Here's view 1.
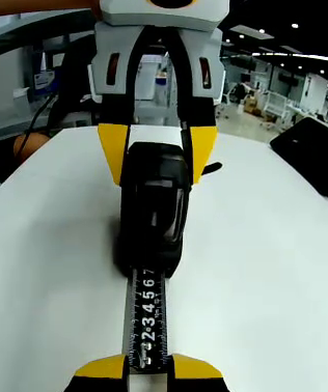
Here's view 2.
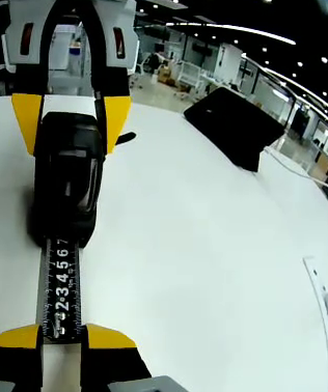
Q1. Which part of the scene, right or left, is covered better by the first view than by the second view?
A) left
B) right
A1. A

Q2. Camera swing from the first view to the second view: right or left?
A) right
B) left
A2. A

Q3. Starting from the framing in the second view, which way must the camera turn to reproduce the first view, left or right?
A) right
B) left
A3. B

